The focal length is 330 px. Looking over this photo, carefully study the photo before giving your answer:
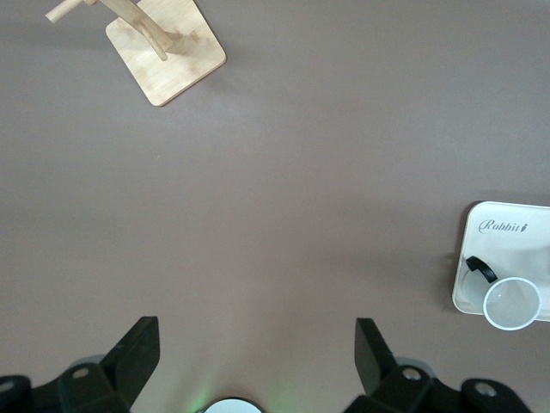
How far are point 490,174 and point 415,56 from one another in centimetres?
25.3

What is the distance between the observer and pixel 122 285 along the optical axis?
0.675 meters

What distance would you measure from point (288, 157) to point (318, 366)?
43.2 cm

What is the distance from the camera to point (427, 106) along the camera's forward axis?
59.0 cm

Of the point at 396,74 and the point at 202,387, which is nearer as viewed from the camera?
the point at 396,74

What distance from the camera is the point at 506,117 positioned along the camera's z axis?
0.587 metres

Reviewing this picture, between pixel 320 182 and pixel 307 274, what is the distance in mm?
180

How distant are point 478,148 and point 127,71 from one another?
652 millimetres

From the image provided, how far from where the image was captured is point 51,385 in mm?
105

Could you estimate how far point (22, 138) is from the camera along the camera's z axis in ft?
2.071

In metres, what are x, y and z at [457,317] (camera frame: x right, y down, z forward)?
(0.357, 0.212, 0.655)

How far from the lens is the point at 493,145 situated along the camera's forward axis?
59.7 cm

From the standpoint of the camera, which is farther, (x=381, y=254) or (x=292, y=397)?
(x=292, y=397)

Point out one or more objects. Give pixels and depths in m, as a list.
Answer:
- tray (516, 249): 0.625 m
- cup (512, 303): 0.607 m

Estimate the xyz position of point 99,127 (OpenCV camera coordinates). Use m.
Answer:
(-0.336, -0.155, 0.622)

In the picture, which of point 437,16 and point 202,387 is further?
point 202,387

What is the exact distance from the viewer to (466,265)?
24.82 inches

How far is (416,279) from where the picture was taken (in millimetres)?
646
